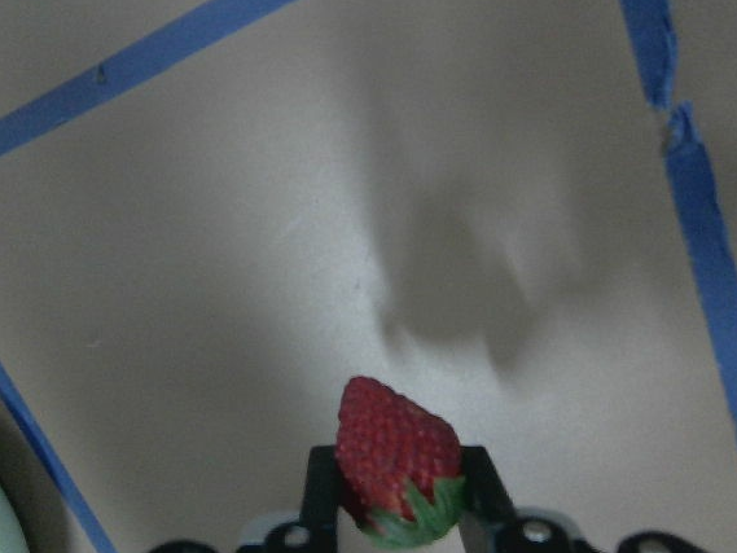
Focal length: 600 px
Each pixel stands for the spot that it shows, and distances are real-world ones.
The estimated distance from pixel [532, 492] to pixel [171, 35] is seventeen centimetres.
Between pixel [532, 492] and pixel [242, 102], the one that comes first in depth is pixel [242, 102].
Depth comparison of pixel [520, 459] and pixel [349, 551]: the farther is pixel [349, 551].
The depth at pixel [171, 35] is sixteen centimetres.
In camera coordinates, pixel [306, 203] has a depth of seventeen centimetres.
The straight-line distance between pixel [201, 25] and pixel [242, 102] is two centimetres.
